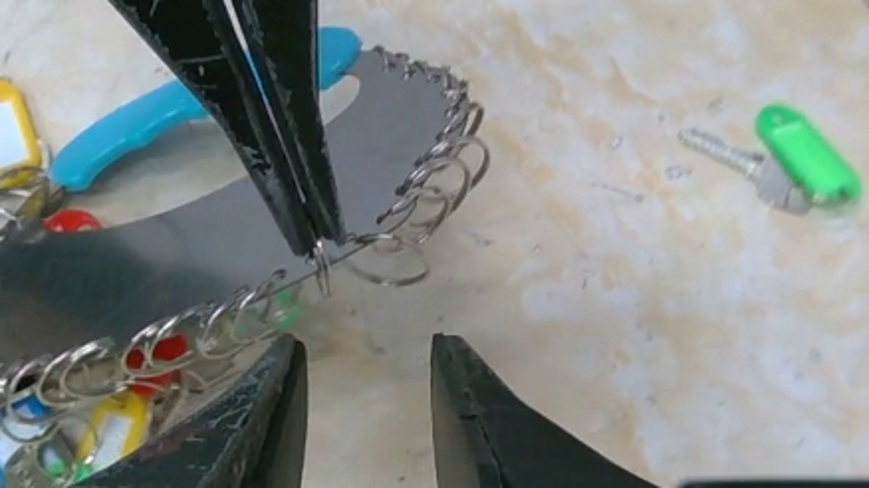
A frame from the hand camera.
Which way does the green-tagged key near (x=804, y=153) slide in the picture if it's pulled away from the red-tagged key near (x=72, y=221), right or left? right
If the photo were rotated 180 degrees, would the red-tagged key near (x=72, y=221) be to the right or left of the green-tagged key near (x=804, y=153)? right
